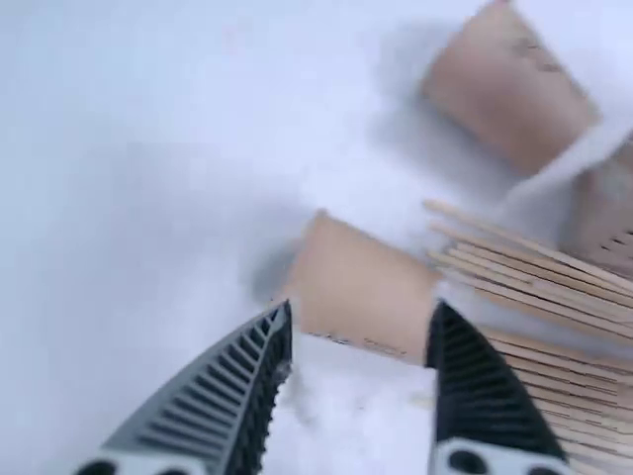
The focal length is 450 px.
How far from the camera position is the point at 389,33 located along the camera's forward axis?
325 millimetres

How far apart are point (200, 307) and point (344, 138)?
15.2cm

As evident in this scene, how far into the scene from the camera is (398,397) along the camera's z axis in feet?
0.873

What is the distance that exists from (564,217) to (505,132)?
0.229ft

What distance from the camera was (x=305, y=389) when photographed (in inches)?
10.86

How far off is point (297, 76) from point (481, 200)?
16.0 centimetres

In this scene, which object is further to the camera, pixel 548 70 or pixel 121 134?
pixel 121 134

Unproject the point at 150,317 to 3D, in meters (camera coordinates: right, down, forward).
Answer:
(-0.112, 0.052, 0.301)

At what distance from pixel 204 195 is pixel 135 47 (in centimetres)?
15.0

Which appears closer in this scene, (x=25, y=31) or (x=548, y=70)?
(x=548, y=70)

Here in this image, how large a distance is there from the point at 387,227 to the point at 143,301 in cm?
17.1

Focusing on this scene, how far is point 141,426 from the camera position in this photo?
84mm

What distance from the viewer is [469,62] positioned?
236mm

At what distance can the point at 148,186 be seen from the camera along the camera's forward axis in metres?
0.327

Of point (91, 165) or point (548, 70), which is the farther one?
point (91, 165)

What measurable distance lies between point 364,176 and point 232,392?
22.6cm

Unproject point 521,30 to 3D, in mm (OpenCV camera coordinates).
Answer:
(104, -107, 229)

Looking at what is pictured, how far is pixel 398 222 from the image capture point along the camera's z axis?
0.953ft

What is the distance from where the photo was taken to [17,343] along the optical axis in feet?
1.018

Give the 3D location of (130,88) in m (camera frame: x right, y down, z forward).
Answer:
(-0.148, -0.120, 0.356)

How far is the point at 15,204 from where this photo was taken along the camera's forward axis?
0.342m
